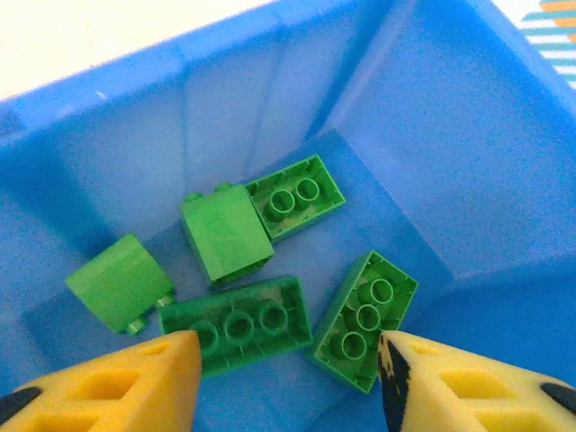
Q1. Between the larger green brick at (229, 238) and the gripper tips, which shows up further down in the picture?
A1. The gripper tips are further down in the picture.

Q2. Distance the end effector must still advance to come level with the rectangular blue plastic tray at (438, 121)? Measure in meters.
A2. Approx. 0.107 meters.

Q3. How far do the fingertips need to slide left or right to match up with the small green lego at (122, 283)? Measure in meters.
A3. It comes to 0.071 meters left.

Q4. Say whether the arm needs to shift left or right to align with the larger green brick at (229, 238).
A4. Looks like left.

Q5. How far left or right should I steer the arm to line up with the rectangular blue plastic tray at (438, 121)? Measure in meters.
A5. 0.073 meters right, approximately.

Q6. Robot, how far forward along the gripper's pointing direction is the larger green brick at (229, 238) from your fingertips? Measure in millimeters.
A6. Still 71 millimeters.

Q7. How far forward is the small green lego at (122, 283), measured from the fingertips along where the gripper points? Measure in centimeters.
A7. Around 5.4 centimeters forward.

